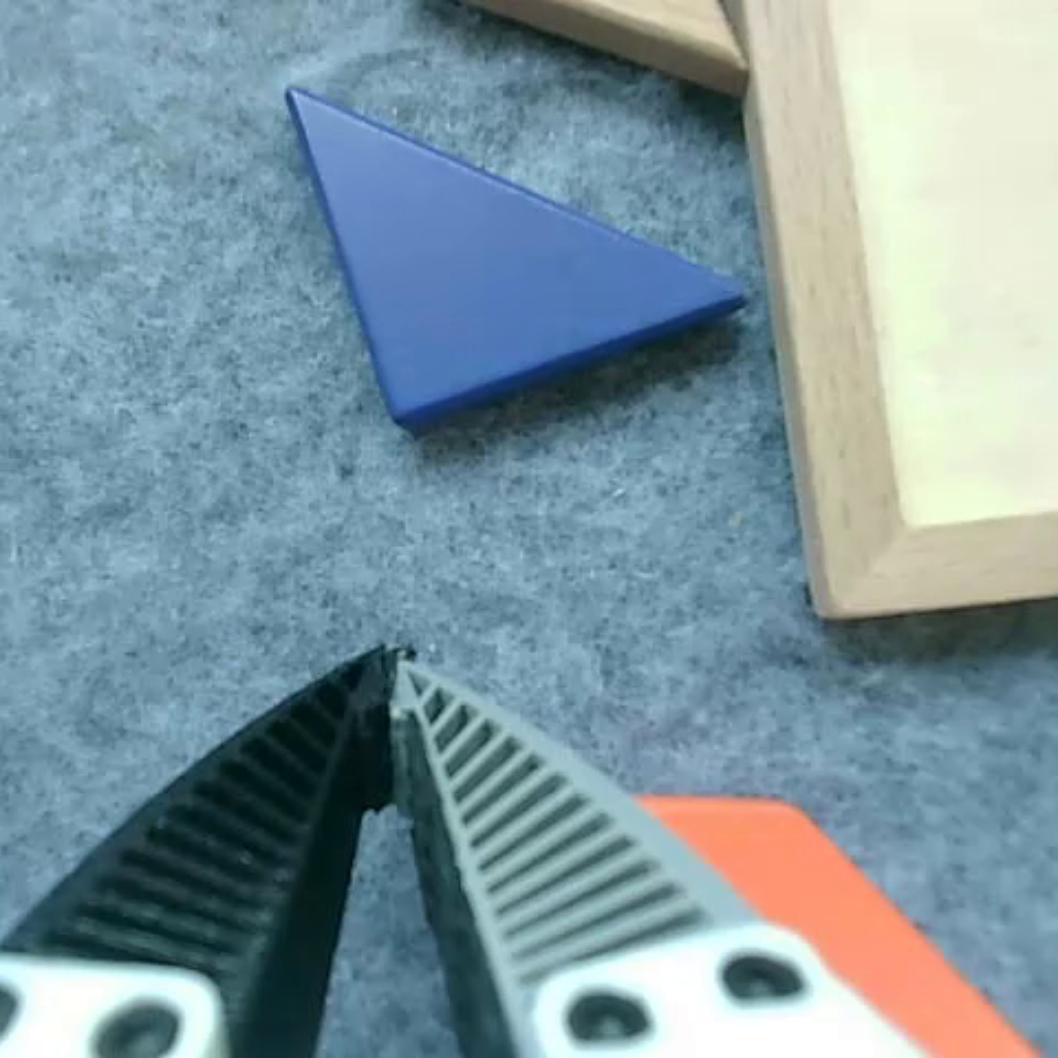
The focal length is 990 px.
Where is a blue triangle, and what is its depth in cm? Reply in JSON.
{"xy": [490, 287], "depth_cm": 12.4}
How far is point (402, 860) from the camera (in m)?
0.131
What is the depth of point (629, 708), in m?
0.129
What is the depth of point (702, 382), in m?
0.130
